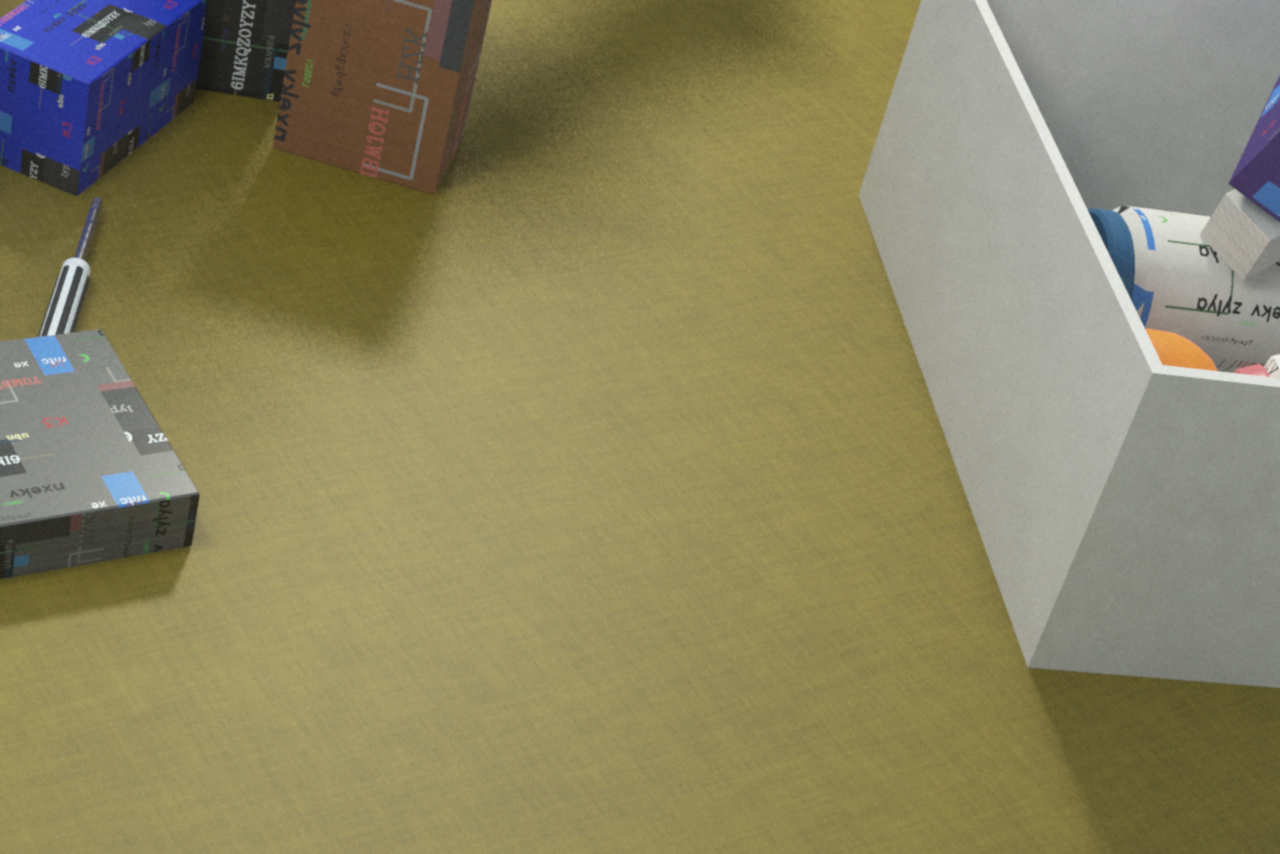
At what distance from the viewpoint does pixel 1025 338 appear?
1.210m

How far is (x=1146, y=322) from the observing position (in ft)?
4.392

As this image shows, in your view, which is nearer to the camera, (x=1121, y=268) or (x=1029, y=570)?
(x=1029, y=570)

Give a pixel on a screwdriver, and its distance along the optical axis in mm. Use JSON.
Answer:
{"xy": [71, 282], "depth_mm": 1215}

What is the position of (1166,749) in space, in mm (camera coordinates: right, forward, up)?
(237, 1143, -145)

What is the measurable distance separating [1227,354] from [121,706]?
0.642 meters

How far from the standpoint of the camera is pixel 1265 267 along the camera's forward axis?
134.6 cm

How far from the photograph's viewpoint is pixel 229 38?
4.561 feet

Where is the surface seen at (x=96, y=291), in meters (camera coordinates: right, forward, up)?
(-0.265, 1.238, 0.066)

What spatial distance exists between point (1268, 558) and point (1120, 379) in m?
0.118

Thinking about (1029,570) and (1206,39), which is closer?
(1029,570)

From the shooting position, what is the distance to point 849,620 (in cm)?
116.6

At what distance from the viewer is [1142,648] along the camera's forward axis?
1.170 metres

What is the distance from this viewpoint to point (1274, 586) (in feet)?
3.793

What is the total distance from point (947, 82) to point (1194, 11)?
172 mm

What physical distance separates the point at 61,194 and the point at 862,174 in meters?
0.473

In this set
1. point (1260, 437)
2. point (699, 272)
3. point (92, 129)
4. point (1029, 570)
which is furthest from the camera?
point (699, 272)

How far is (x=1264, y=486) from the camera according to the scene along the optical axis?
1.117 metres
